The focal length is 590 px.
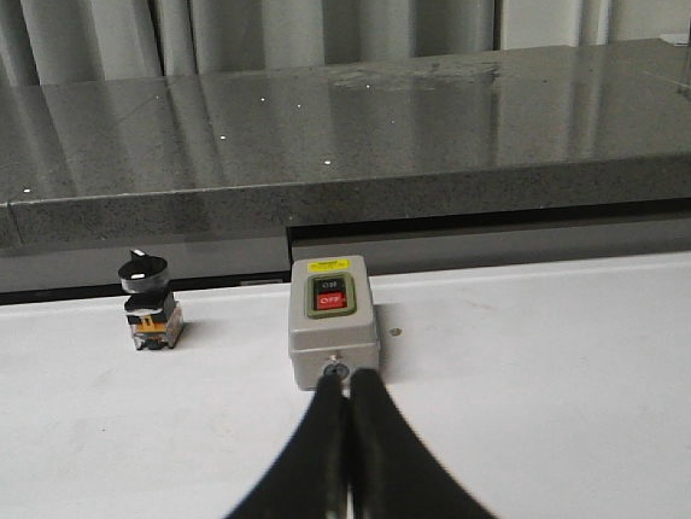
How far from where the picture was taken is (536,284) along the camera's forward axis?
19.92 inches

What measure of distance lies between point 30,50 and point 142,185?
0.734 m

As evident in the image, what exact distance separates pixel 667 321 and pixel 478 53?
726mm

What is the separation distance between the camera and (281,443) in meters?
0.361

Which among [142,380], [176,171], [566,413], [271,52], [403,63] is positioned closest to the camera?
[566,413]

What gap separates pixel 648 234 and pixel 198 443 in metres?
0.417

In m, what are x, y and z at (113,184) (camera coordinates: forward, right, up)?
(0.520, -0.202, 0.066)

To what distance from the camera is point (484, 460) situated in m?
0.337

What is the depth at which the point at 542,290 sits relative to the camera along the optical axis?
1.632 ft

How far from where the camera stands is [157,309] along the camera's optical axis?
435 millimetres

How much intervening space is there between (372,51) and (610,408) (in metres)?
0.909

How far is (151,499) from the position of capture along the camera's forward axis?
0.330 metres

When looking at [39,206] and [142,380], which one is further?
[39,206]

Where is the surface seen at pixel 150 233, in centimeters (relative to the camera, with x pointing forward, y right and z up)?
(50.3, -16.5, 2.2)

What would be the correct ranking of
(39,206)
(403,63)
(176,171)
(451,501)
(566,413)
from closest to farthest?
(451,501), (566,413), (39,206), (176,171), (403,63)

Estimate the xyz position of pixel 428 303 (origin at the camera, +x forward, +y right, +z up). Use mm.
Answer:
(490, 69, -36)

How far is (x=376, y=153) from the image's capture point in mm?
550

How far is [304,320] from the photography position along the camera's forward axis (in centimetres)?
38.7

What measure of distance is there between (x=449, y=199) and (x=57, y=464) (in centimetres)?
34.0

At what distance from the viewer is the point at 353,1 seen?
1.089m

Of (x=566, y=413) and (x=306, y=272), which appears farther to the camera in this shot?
(x=306, y=272)

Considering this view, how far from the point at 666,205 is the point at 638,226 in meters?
0.030

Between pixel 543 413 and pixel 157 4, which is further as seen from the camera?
pixel 157 4
